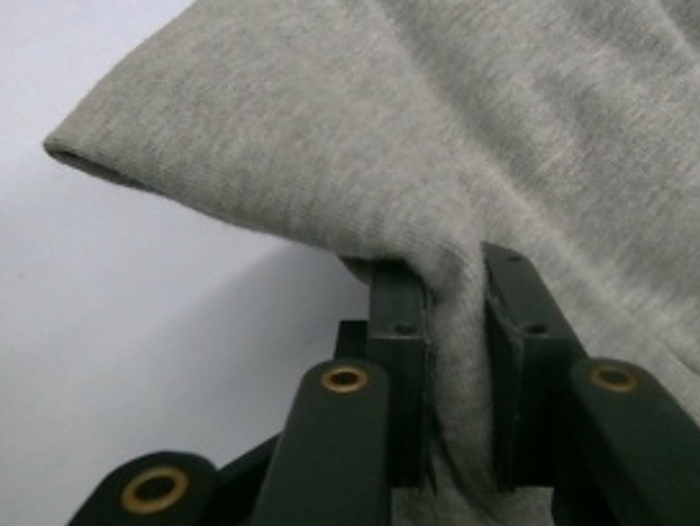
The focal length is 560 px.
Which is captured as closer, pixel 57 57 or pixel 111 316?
pixel 111 316

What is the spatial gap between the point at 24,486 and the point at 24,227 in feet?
0.334

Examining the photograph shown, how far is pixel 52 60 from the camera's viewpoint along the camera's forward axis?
0.278 metres

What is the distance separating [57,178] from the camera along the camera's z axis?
24.7 cm

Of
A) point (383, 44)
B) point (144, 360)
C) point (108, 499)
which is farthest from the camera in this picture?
point (144, 360)

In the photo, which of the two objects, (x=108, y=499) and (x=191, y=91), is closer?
(x=108, y=499)

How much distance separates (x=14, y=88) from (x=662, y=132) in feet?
0.903

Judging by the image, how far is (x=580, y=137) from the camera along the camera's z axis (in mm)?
118

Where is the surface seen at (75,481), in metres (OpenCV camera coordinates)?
(-0.091, 0.073, 0.192)

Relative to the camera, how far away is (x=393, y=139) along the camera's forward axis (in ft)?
0.293

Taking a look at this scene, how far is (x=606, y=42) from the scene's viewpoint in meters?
0.126

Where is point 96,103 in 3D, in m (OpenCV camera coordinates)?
(-0.039, -0.025, 0.089)

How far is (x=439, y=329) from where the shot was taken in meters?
0.079

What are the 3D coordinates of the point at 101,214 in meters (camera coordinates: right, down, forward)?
(-0.103, -0.020, 0.240)

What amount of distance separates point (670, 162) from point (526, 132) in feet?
0.121

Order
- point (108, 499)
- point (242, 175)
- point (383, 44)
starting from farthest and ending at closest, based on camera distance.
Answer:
point (383, 44)
point (242, 175)
point (108, 499)

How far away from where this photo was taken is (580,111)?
0.119m

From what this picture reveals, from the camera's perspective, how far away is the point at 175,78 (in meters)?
0.089

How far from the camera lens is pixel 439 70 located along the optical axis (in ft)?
0.356

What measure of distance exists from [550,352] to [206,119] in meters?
0.060

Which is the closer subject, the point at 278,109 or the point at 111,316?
the point at 278,109

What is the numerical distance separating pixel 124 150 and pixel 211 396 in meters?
0.139

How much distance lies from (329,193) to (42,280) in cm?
18.6
